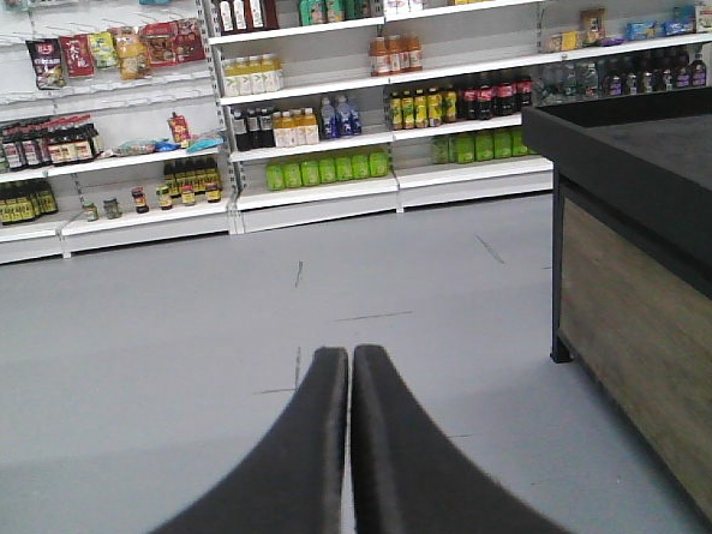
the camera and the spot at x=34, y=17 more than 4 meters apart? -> No
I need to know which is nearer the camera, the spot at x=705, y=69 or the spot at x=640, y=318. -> The spot at x=640, y=318 is in front.
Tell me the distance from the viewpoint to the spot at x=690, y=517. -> About 1.22 meters from the camera.
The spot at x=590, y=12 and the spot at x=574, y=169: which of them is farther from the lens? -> The spot at x=590, y=12 is deeper.
